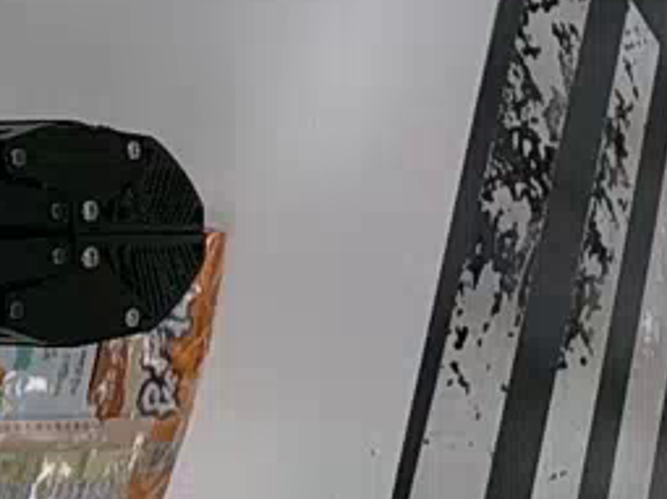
Distance of the point at (221,434) from the lens? No need to be exact.
14 in or so.
Estimate how far from the lens the point at (579,401) is. No need to be exact.
Roughly 90 in from the viewpoint.
At what distance from the camera does the point at (139,116) appear? No need to be exact.
12 in from the camera.
How much further from the lens than the point at (414,239) is the point at (605,199)? No need to be exact.
Something like 74 in.
